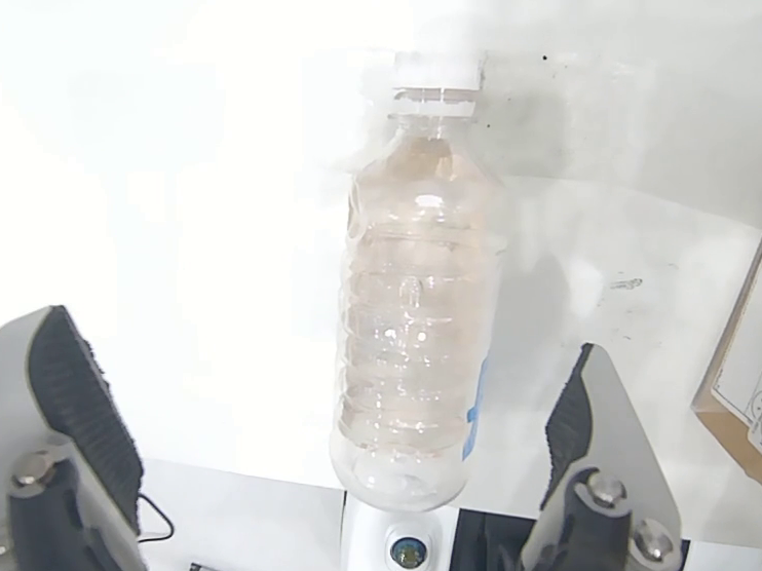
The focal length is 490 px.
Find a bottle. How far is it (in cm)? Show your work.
Position in the image: (426, 241)
Edge pixels: (399, 511), (443, 58)
Apparent size = √((443 − 399)² + (511 − 58)²) = 455 px
Actual size ≈ 17.3 cm
Depth = focal length × actual size ÷ apparent size = 490 × 17.3 ÷ 455 = 18.6 cm
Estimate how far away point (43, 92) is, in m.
0.218
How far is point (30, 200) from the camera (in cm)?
24.1
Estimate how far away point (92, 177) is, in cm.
23.2
